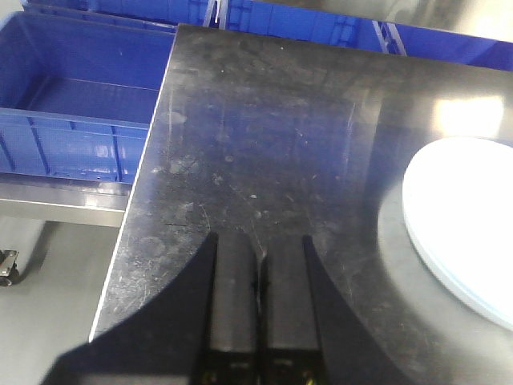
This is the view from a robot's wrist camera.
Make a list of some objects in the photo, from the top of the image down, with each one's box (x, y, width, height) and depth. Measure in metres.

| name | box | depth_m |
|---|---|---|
| blue plastic crate | [0, 12, 174, 171] | 0.951 |
| white plate | [402, 138, 111, 192] | 0.309 |

